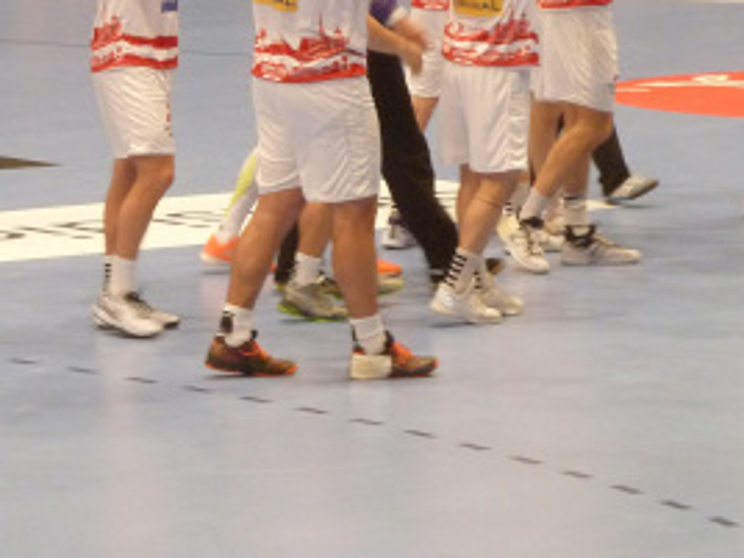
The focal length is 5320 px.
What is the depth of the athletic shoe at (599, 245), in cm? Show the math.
Opposite edges: (560, 252), (639, 252)
True span across the line of sight ≈ 31.7 cm
Span in the image = 639 - 560 = 79 px
Distance = focal length * true span / span in the image = 5320 * 31.7 / 79 = 2134.7 cm
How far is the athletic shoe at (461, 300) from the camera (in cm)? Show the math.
Opposite edges: (431, 299), (502, 316)
True span across the line of sight ≈ 26.7 cm
Span in the image = sqrt((502 - 431)^2 + (316 - 299)^2) = 73 px
Distance = focal length * true span / span in the image = 5320 * 26.7 / 73 = 1945.8 cm
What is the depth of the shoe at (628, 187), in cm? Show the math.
Opposite edges: (608, 202), (652, 177)
True span across the line of sight ≈ 22.2 cm
Span in the image = sqrt((652 - 608)^2 + (202 - 177)^2) = 51 px
Distance = focal length * true span / span in the image = 5320 * 22.2 / 51 = 2315.8 cm
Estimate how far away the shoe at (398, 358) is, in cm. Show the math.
Opposite edges: (349, 366), (438, 361)
True span across the line of sight ≈ 29.9 cm
Span in the image = sqrt((438 - 349)^2 + (366 - 361)^2) = 89 px
Distance = focal length * true span / span in the image = 5320 * 29.9 / 89 = 1787.3 cm
